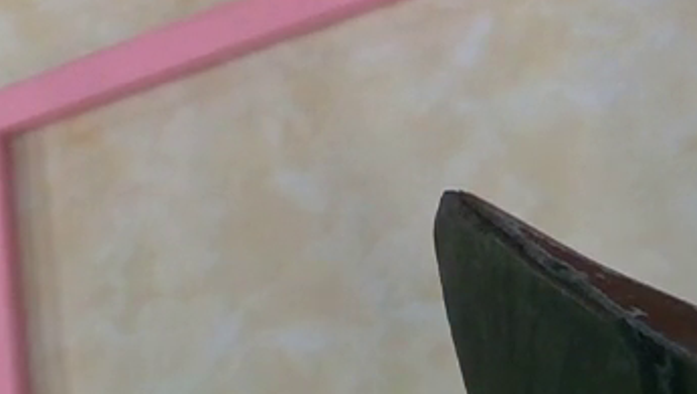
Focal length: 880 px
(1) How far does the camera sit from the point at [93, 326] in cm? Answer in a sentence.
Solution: The camera is separated from the point at [93, 326] by 34.9 cm.
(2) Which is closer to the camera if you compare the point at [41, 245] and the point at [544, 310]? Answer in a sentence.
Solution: Between the point at [41, 245] and the point at [544, 310], the one more in the foreground is the point at [544, 310].
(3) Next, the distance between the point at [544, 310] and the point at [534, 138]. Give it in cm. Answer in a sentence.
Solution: The Euclidean distance from the point at [544, 310] to the point at [534, 138] measures 22.6 cm.
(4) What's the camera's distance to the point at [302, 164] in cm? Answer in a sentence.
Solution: Along the camera's viewing axis, the point at [302, 164] is 34.8 cm out.
